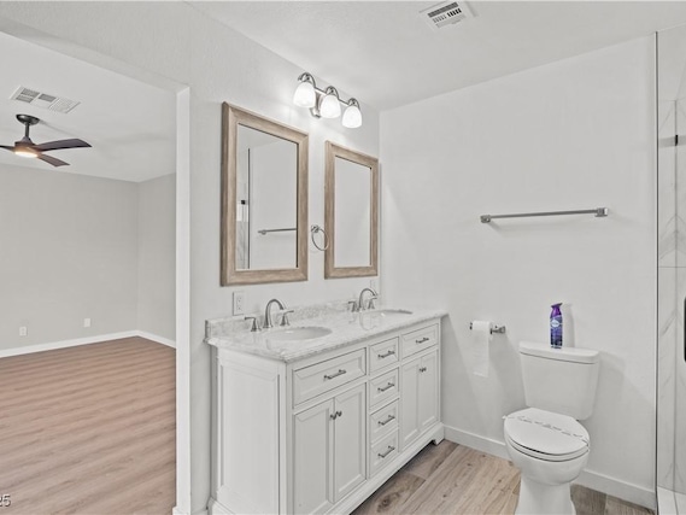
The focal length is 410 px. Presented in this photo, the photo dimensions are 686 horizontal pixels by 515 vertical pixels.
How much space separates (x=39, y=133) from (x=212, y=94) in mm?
3027

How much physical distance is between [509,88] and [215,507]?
112 inches

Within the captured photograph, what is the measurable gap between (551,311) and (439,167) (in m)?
1.18

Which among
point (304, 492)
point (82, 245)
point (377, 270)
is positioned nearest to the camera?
point (304, 492)

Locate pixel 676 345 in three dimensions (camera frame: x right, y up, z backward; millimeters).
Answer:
(1538, -406, -1934)

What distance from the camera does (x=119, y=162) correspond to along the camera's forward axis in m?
4.96

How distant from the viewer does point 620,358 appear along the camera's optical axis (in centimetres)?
223

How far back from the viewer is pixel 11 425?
2898 millimetres

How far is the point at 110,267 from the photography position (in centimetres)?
577

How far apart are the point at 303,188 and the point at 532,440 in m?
1.76

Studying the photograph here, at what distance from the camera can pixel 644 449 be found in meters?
2.16

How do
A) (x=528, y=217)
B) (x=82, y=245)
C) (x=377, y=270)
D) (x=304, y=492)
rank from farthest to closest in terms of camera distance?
(x=82, y=245) > (x=377, y=270) > (x=528, y=217) > (x=304, y=492)

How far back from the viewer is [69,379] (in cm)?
400

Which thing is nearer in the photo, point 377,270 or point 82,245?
point 377,270

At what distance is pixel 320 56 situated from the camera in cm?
233

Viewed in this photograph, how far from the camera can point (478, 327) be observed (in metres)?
2.57

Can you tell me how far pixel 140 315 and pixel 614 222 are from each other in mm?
5999

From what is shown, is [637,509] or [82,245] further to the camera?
[82,245]

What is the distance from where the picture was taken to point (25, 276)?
5015 millimetres

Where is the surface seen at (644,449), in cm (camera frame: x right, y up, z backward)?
(156, -99, -216)

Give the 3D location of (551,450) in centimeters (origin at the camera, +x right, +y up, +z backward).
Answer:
(89, -83, -178)

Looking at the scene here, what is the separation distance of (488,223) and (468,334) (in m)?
0.74

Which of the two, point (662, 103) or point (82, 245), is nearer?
point (662, 103)
